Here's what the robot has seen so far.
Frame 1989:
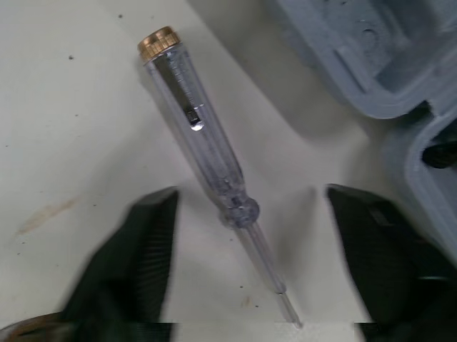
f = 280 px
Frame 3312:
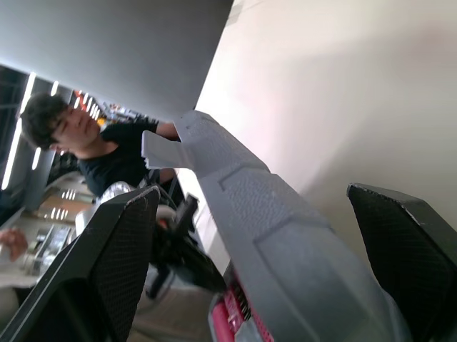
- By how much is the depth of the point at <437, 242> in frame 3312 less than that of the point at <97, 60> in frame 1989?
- 2.5 centimetres
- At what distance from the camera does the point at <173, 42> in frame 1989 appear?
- 8.1 centimetres
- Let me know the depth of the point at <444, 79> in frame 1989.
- 8.1 centimetres
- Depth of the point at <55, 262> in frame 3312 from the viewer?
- 6.1 centimetres
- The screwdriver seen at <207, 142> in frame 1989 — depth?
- 9.3 centimetres
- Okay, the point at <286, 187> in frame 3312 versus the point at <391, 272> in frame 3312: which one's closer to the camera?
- the point at <391, 272> in frame 3312
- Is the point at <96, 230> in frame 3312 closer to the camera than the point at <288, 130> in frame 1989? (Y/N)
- Y
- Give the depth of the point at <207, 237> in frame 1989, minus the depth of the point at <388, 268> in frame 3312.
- 3.2 centimetres
